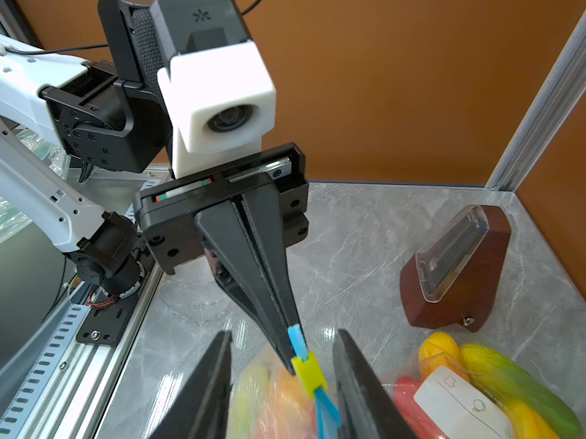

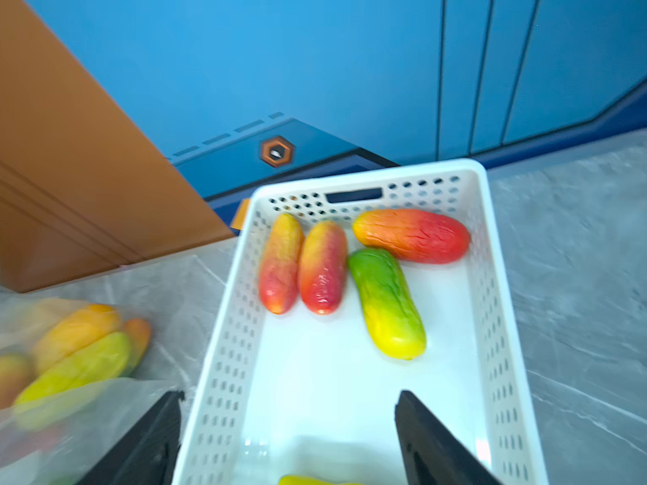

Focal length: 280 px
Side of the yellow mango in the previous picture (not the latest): right.
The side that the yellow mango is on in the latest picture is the left.
